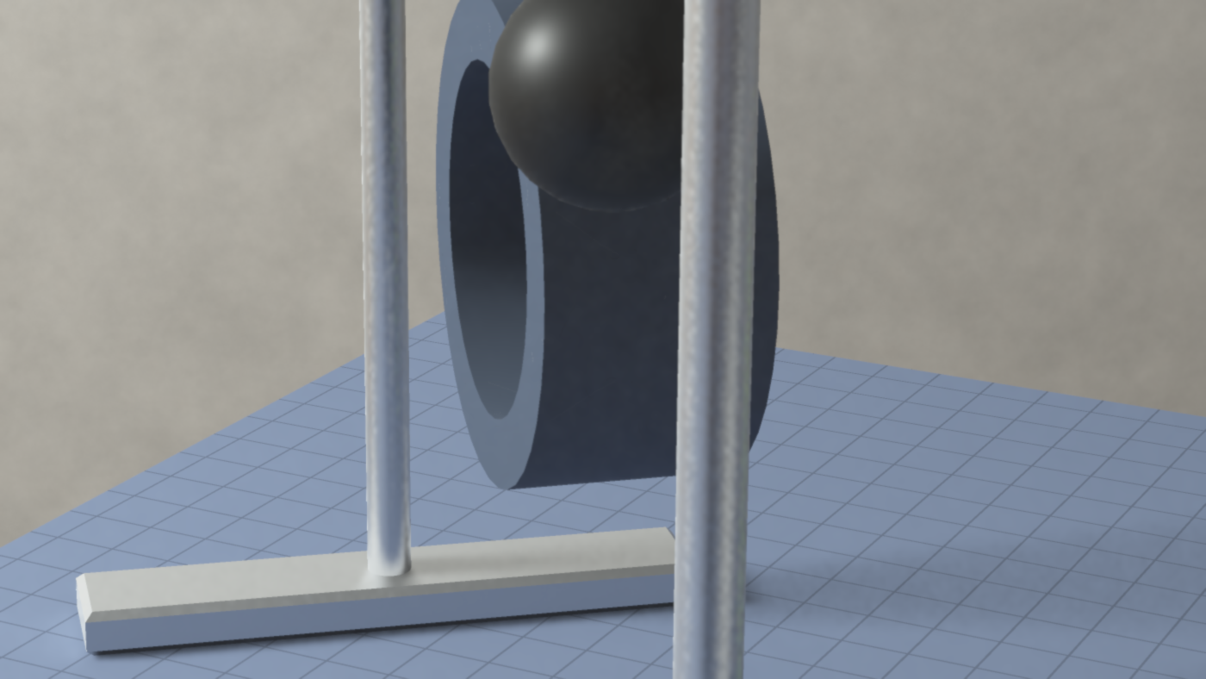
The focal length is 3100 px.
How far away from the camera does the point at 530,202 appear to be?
0.61 metres

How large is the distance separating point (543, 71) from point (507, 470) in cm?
15.0

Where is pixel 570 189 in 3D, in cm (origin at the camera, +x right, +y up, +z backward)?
(-0.5, 2.5, -52.6)

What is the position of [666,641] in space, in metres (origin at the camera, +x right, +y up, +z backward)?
(0.016, -0.078, -0.796)

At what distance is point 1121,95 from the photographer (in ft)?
9.78

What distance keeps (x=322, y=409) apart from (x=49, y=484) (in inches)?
80.84

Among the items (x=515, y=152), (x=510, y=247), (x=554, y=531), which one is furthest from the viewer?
(x=554, y=531)

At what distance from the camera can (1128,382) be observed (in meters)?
3.07

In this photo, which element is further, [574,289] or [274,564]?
[274,564]

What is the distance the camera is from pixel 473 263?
691mm

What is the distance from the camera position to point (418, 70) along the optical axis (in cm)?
288.6

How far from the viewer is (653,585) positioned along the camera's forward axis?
32.00 inches

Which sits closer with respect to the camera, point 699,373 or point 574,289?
point 699,373

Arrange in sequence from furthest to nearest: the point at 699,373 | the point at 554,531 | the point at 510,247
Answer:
the point at 554,531 → the point at 510,247 → the point at 699,373

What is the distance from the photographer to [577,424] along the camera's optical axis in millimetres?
621

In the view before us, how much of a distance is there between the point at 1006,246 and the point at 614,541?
2.22 meters

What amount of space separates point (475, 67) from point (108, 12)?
2227mm

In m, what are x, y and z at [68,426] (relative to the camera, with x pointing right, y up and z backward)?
(-0.509, -0.082, -2.951)

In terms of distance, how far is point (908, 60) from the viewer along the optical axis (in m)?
2.94

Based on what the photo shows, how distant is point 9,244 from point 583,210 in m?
2.35

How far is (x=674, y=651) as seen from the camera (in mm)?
492

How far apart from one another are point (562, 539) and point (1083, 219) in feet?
7.36

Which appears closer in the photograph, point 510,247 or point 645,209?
point 645,209
